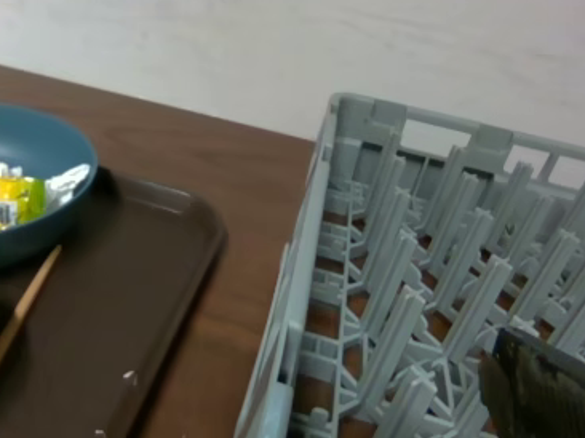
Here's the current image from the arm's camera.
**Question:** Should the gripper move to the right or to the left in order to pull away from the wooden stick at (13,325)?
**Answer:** right

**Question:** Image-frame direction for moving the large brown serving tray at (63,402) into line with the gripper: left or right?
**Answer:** right

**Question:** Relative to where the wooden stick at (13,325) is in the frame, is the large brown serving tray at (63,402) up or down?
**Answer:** down

